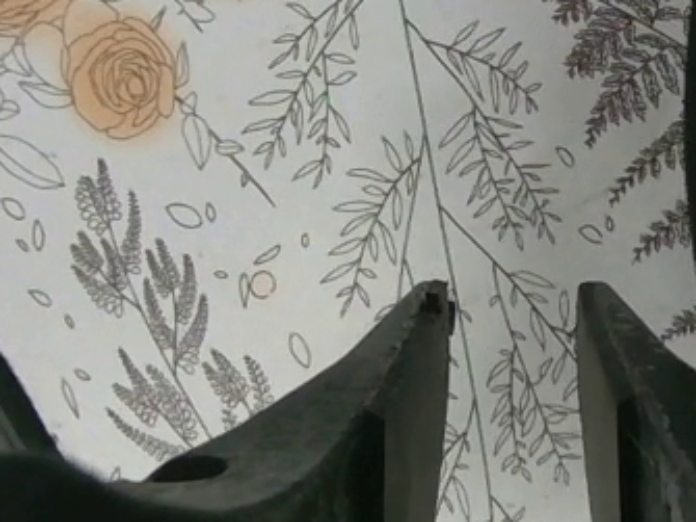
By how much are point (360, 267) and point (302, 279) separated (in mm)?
13

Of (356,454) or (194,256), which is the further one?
(194,256)

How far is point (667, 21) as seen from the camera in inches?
6.76

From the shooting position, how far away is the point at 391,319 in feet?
0.423

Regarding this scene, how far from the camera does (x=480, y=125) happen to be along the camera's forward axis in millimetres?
186

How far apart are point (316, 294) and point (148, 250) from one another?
0.133ft

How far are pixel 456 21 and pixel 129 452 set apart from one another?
0.121m

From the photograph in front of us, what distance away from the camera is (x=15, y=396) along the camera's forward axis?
0.228 meters

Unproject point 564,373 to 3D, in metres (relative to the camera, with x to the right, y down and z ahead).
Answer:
(0.045, 0.024, 0.185)

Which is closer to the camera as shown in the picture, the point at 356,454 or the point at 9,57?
the point at 356,454

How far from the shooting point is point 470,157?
187 mm

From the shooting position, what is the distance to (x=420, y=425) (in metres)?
0.113

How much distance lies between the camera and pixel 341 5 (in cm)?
19.4

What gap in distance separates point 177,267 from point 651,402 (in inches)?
5.51

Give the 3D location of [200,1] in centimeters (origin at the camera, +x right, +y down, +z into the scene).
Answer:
(-3.2, -5.8, 20.4)

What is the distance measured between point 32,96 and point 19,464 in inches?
7.68

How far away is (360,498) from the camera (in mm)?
77

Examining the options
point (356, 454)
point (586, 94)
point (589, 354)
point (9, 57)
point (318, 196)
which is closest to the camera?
point (356, 454)

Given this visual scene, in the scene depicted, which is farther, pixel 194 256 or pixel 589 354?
pixel 194 256

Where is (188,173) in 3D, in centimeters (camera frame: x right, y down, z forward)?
(-3.4, -2.0, 20.8)

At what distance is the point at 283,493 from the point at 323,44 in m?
0.143

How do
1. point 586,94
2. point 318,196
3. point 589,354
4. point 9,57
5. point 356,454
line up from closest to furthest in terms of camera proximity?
point 356,454, point 589,354, point 586,94, point 318,196, point 9,57

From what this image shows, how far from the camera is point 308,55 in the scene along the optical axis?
0.646 feet
